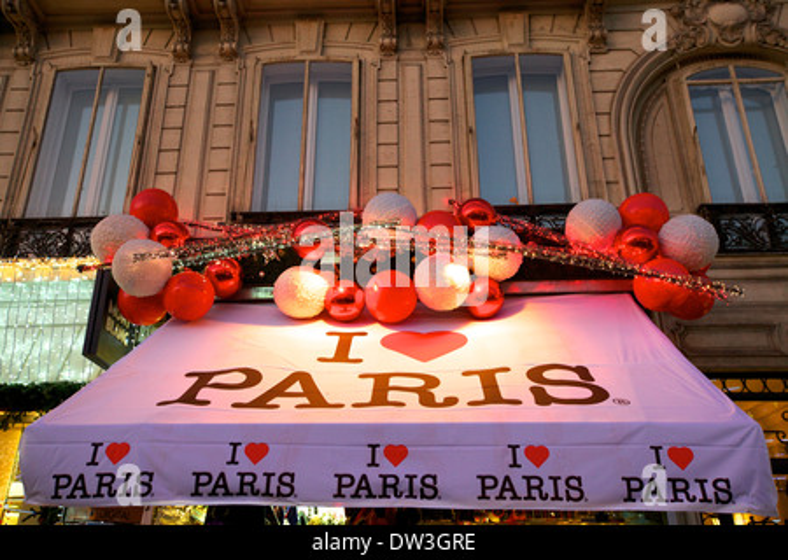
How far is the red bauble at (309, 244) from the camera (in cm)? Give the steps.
Endpoints: (306, 219), (306, 258)
Real size ≈ 30.6 cm
Size in pixels = 258 - 219 = 39 px
Focal length ≈ 600 px
Distance = focal length * real size / size in pixels = 600 * 30.6 / 39 = 470.8 cm
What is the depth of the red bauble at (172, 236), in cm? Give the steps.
Endpoints: (150, 234), (189, 234)
Real size ≈ 31.5 cm
Size in pixels = 189 - 150 = 39 px
Distance = focal length * real size / size in pixels = 600 * 31.5 / 39 = 484.6 cm
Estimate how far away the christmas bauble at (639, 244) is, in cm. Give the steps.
Endpoints: (615, 244), (659, 244)
Real size ≈ 32.9 cm
Size in pixels = 659 - 615 = 44 px
Distance = focal length * real size / size in pixels = 600 * 32.9 / 44 = 448.6 cm
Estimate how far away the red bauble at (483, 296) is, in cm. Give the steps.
Endpoints: (485, 278), (485, 319)
Real size ≈ 30.8 cm
Size in pixels = 319 - 278 = 41 px
Distance = focal length * real size / size in pixels = 600 * 30.8 / 41 = 450.7 cm
